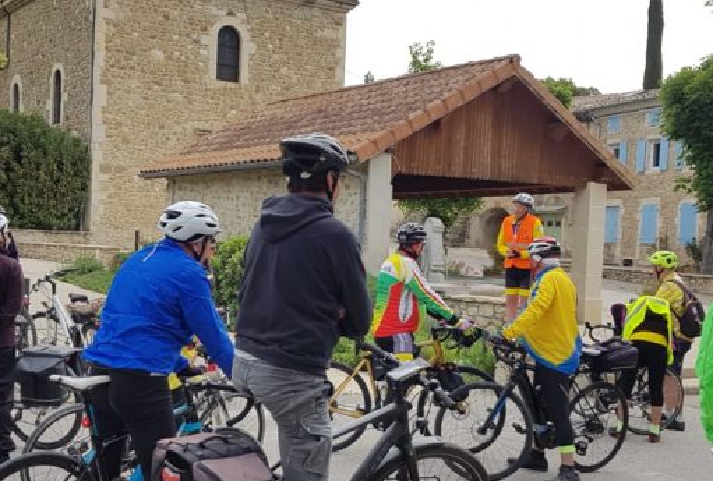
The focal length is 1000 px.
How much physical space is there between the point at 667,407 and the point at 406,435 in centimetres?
597

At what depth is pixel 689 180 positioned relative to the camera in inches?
1523

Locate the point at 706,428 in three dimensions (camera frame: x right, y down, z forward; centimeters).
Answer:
(124, 67, 357)

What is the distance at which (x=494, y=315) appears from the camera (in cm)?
1516

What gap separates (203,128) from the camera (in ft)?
104

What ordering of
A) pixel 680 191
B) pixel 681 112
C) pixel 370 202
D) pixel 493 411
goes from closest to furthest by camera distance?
pixel 493 411, pixel 370 202, pixel 681 112, pixel 680 191

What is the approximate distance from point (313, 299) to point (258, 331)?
25 centimetres

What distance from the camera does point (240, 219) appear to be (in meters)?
19.2

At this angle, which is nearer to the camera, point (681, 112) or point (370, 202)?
point (370, 202)

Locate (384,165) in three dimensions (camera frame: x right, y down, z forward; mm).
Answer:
(441, -1199, 16025)

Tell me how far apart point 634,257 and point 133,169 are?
999 inches

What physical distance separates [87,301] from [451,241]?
1796 inches

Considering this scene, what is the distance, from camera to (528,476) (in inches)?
294

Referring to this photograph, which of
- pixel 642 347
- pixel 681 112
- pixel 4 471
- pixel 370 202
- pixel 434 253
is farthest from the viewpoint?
pixel 681 112

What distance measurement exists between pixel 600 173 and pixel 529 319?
41.0 ft

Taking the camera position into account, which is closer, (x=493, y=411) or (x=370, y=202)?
(x=493, y=411)

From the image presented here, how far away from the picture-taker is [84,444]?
4594 mm

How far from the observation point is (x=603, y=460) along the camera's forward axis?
7.81m

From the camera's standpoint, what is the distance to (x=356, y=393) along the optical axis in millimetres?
8156

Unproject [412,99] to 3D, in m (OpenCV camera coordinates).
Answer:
(0.95, -2.40, 17.21)

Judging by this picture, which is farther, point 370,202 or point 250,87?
point 250,87

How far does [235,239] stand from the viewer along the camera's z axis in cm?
1783

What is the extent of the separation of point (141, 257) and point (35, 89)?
31.7 m
